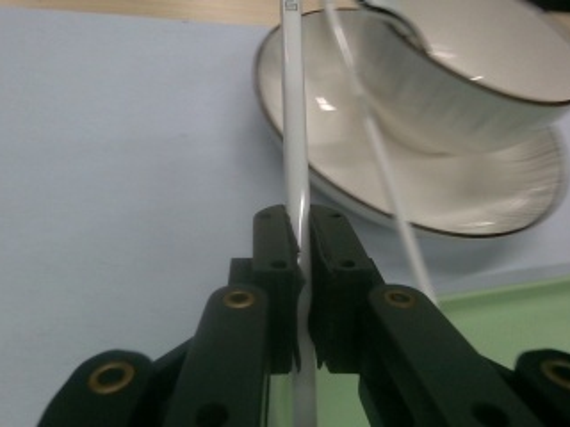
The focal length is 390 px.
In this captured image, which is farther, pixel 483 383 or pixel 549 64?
pixel 549 64

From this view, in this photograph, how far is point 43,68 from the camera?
20.6 cm

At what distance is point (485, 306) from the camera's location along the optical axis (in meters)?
0.185

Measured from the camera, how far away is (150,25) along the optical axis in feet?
0.832

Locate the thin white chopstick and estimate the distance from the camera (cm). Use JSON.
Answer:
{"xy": [293, 134], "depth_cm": 11.4}

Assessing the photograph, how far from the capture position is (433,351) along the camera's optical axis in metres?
0.059

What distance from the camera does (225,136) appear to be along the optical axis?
0.699 feet

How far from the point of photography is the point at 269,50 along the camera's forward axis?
22.3cm

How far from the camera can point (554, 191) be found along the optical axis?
20.8 centimetres

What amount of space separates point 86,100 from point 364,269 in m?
0.189

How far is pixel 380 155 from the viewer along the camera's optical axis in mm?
226

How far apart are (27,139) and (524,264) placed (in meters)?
0.264

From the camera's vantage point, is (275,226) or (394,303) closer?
(394,303)

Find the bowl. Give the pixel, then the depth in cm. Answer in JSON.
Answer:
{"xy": [472, 80], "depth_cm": 16.5}

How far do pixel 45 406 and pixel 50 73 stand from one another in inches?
6.77

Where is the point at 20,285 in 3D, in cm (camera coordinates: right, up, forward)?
(-10.1, -2.8, 14.1)

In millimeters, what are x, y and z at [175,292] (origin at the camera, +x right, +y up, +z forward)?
(-45, -33, 156)

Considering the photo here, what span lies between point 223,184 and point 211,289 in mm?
57

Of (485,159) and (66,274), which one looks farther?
(485,159)
